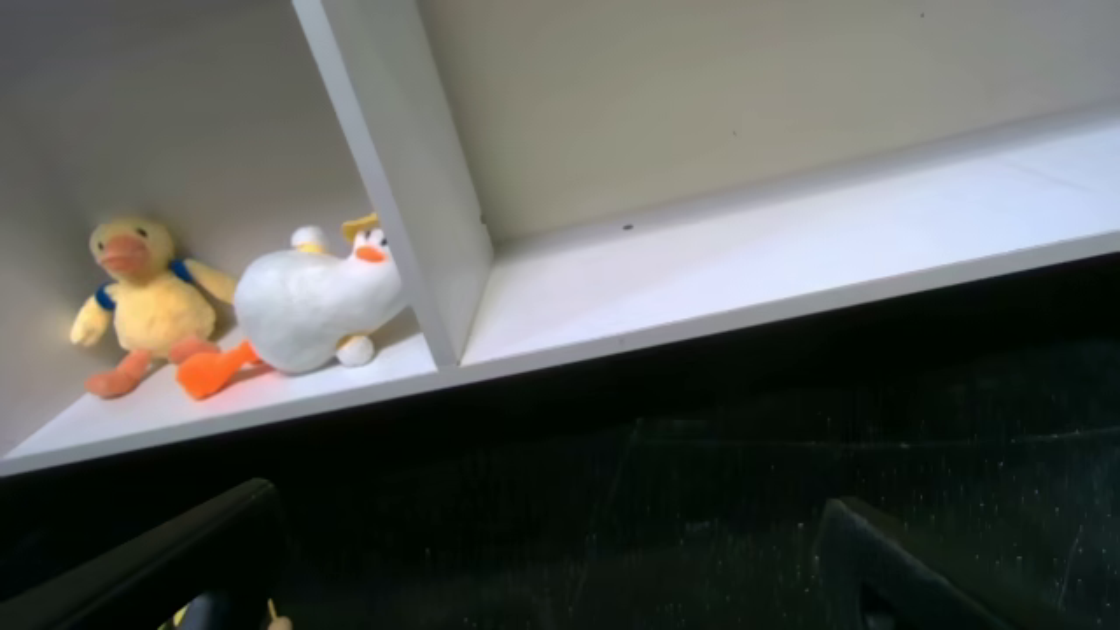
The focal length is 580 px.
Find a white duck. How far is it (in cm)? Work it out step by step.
Position in the image: (317, 298)
Opposite edges: (273, 252), (298, 372)
Apparent size = sqrt((298 - 273)^2 + (372 - 252)^2) = 123 px
Real size: about 7.5 cm
Distance from the camera = focal length * real size / apparent size = 580 * 7.5 / 123 = 35.4 cm
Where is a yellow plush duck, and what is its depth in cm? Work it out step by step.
Position in the image: (153, 305)
Opposite edges: (137, 383), (169, 231)
Apparent size = sqrt((169 - 137)^2 + (383 - 231)^2) = 155 px
Real size: about 11.5 cm
Distance from the camera = focal length * real size / apparent size = 580 * 11.5 / 155 = 43.0 cm
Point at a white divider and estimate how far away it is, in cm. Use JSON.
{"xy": [368, 37], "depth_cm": 29.3}
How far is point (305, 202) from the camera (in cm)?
43.2
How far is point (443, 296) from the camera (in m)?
0.320
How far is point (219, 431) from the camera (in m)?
0.346
